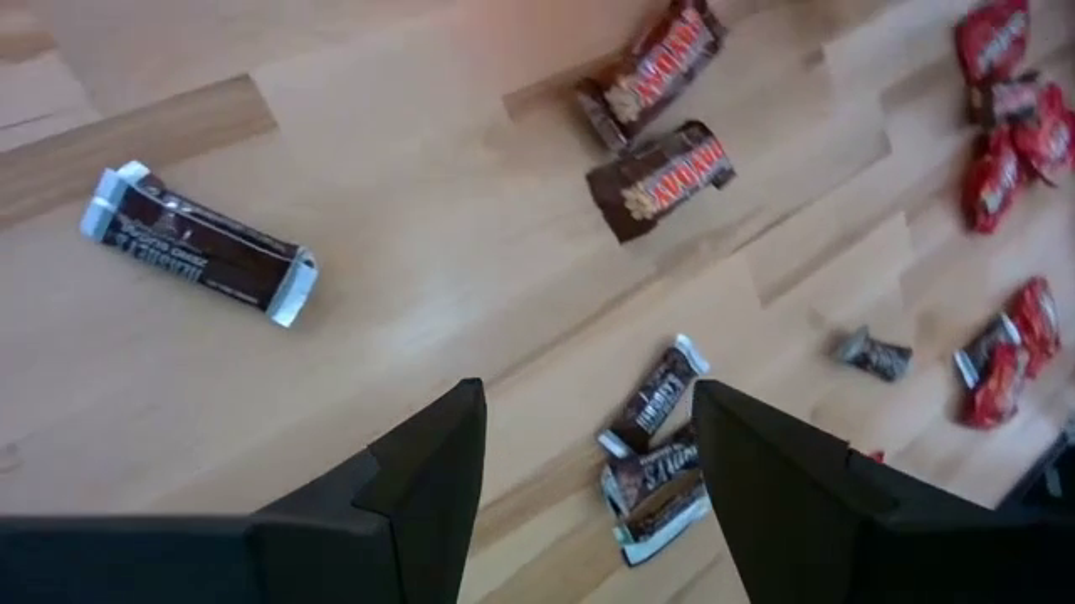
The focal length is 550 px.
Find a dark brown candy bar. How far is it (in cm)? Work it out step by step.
Location: (640, 187)
Opposite edges: (601, 210), (723, 150)
Apparent span = sqrt((723 - 601)^2 + (210 - 150)^2) = 136 px
Actual span ≈ 7.4 cm
Depth = focal length * actual span / apparent span = 550 * 7.4 / 136 = 29.9 cm
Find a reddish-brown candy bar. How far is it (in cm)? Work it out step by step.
Location: (995, 175)
Opposite edges: (973, 228), (1011, 138)
Apparent span = sqrt((1011 - 973)^2 + (228 - 138)^2) = 98 px
Actual span ≈ 7.7 cm
Depth = focal length * actual span / apparent span = 550 * 7.7 / 98 = 43.2 cm
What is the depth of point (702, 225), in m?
0.315
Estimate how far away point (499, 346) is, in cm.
26.7
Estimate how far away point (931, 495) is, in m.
0.062
